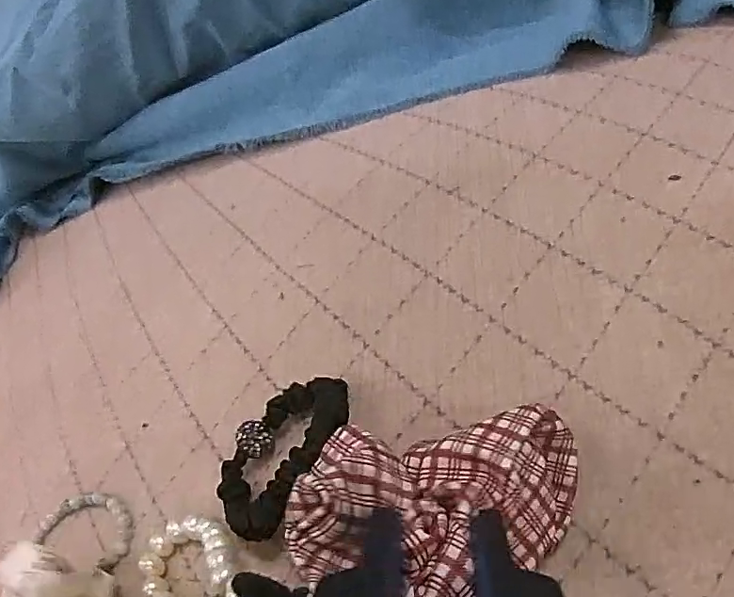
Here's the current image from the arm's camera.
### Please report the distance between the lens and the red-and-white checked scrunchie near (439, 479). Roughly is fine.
Maybe 13 cm.

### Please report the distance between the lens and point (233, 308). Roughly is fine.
Maybe 25 cm.

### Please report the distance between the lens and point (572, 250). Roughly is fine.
Maybe 19 cm.

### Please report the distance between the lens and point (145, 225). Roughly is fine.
Maybe 35 cm.

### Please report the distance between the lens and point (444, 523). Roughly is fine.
Maybe 12 cm.

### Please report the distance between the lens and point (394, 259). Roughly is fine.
Maybe 23 cm.

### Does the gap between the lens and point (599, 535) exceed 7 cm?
yes

